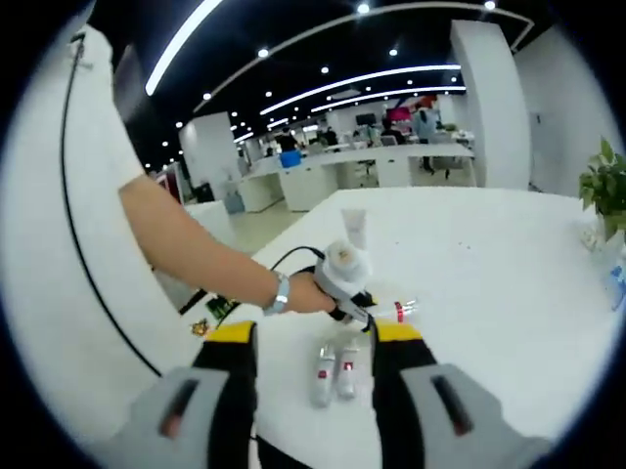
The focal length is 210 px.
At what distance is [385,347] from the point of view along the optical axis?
0.262ft

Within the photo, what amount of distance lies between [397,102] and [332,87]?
6.655ft

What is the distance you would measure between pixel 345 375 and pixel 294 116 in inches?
238.62

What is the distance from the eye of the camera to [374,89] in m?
4.71

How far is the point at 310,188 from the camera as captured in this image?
2.95 metres

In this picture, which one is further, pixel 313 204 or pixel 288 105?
pixel 288 105

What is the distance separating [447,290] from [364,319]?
226 millimetres

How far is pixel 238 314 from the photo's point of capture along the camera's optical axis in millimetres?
474

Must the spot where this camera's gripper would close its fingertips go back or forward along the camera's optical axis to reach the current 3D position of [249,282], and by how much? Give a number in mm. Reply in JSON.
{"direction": "forward", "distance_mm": 106}

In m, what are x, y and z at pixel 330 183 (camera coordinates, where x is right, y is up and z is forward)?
(0.229, 0.719, 2.925)

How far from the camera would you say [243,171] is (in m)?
3.79

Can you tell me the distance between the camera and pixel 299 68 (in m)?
3.22

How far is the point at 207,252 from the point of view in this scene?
0.679 feet

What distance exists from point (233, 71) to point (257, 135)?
2.54 meters

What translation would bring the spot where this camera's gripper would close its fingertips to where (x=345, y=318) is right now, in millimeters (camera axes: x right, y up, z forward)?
(37, -77, 167)

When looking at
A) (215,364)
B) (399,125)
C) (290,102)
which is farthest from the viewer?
(290,102)

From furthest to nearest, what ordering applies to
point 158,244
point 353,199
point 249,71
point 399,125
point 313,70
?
point 399,125 > point 313,70 > point 249,71 > point 353,199 > point 158,244

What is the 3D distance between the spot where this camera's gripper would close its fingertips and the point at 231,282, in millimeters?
143

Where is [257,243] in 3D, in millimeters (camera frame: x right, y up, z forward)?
(-739, -148, 2603)

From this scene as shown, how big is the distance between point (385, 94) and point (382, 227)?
5.93 meters

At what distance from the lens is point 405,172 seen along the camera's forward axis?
2092 millimetres

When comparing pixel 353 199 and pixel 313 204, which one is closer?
pixel 353 199

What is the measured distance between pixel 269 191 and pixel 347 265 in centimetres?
390.6

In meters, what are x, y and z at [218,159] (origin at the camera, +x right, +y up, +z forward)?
(-2.215, 1.685, 4.164)

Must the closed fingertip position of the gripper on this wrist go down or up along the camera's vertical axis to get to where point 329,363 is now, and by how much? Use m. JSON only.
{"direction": "down", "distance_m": 0.159}

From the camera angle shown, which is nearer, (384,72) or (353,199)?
(353,199)

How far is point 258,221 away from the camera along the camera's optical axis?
3.42m
